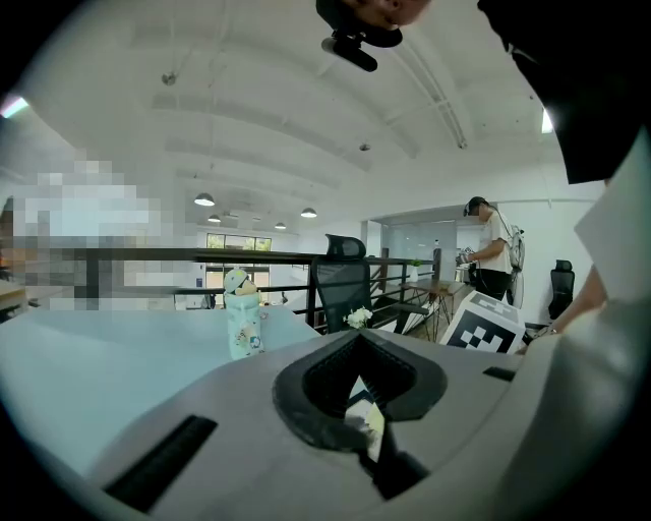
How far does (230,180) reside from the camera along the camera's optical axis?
422.9 cm

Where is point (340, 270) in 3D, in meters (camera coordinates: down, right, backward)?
(0.109, 0.125, -0.971)

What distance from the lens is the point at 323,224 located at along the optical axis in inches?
236.51

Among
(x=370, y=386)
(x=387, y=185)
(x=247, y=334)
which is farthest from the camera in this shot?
(x=387, y=185)

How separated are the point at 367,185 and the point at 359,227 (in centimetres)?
133.2

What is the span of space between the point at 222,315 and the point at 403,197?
4.173 meters

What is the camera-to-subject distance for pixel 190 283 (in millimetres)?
4998

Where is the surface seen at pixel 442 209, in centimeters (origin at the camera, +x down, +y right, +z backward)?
(-97.7, 270.4, -277.8)

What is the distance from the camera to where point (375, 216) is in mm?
4159

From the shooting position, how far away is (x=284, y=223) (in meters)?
6.474

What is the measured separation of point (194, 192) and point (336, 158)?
4.869 meters

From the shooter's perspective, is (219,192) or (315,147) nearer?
(315,147)

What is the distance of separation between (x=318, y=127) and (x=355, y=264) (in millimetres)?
3346

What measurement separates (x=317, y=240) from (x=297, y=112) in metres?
4.404

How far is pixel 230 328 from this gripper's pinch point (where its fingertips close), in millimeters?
298

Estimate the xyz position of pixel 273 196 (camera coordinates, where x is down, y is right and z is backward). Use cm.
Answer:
(-225.2, -189.8, -575.1)

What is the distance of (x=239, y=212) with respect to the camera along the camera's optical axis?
556.7cm

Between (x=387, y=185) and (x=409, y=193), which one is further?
(x=387, y=185)

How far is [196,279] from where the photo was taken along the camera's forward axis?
207.21 inches

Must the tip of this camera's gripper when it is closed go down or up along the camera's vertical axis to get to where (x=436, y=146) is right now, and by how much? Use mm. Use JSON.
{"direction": "up", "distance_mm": 2522}

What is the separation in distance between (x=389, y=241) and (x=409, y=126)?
3.505 m

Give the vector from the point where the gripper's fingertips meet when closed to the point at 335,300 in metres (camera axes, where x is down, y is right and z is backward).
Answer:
(0.224, 0.076, -0.754)

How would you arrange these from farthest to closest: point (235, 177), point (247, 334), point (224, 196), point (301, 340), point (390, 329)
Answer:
point (224, 196) → point (235, 177) → point (390, 329) → point (301, 340) → point (247, 334)

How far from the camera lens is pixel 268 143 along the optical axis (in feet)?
10.573

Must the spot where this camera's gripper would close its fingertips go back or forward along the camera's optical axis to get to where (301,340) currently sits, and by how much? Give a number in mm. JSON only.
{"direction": "forward", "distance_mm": 328}

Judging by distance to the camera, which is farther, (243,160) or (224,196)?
(224,196)

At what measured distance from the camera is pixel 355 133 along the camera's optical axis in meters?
2.870
